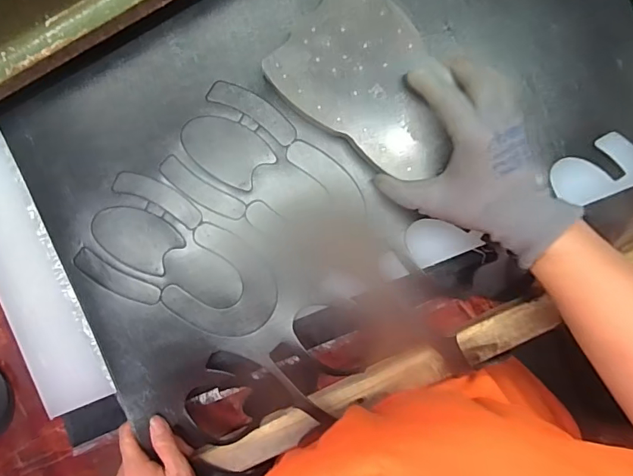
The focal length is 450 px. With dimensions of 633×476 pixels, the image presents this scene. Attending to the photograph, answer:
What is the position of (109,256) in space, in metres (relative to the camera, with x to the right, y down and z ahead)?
(-0.198, 0.018, 0.404)

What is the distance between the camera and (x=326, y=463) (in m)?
0.278

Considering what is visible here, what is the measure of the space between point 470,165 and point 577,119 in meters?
0.142

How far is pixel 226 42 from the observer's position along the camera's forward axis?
1.306 feet

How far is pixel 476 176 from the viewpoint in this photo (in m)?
0.358

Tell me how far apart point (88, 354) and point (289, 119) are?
0.290m

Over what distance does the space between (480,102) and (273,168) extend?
17.5cm

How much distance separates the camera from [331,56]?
384 millimetres

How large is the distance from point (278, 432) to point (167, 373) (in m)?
0.122

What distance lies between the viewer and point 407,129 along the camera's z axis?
39.2 centimetres

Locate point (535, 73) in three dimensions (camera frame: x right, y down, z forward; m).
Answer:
(0.185, -0.144, 0.423)

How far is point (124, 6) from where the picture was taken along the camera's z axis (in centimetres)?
33.4

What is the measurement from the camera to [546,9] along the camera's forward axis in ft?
1.379

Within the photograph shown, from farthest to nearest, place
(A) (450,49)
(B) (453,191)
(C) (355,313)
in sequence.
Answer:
(C) (355,313) > (A) (450,49) > (B) (453,191)

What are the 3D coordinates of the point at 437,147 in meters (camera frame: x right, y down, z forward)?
(0.097, -0.076, 0.391)

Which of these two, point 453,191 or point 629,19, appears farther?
point 629,19

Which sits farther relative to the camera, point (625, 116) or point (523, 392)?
point (523, 392)

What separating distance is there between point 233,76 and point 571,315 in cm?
33.4

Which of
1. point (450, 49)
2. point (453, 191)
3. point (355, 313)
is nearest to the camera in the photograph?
point (453, 191)

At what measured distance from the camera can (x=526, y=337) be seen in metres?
0.460

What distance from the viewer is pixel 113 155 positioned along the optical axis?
1.310 ft

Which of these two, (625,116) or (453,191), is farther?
(625,116)

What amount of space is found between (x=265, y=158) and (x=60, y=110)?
201 mm
